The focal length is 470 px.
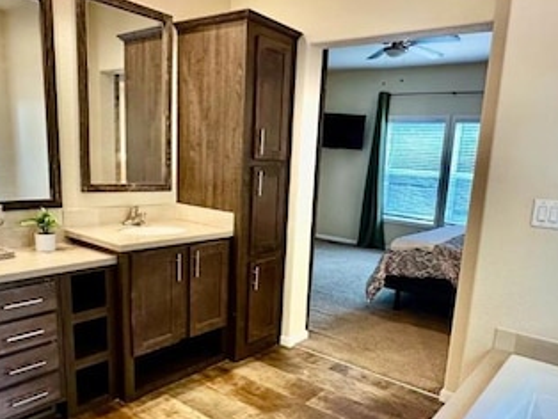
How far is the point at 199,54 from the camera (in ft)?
10.0

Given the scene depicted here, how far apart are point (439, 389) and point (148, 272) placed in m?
1.85

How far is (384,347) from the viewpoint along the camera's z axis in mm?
3345

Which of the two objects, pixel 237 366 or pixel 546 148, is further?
pixel 237 366

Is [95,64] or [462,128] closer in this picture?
[95,64]

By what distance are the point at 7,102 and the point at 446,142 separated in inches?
216

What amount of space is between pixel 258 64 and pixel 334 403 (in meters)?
2.03

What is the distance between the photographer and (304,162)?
3.24m

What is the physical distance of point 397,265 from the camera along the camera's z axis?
13.4ft

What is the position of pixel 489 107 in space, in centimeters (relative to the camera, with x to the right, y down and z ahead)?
(104, -49, 232)

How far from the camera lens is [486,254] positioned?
2.18 m

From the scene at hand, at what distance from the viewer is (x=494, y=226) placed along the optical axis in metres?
2.15

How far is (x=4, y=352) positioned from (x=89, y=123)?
1.33 metres

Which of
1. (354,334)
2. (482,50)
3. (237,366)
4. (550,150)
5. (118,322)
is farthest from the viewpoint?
(482,50)

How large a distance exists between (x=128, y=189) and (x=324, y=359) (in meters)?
1.71

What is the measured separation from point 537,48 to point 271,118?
1529mm

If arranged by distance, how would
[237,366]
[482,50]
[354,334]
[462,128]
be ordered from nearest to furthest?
[237,366]
[354,334]
[482,50]
[462,128]

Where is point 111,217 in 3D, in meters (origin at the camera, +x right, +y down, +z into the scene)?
(-1.04, 0.06, 2.92)

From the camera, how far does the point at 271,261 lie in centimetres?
317

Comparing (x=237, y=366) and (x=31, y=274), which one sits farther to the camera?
(x=237, y=366)

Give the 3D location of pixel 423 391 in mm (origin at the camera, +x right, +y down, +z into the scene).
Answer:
(875, 1106, 2700)

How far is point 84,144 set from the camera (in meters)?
2.71

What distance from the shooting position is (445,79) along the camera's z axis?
21.2 feet
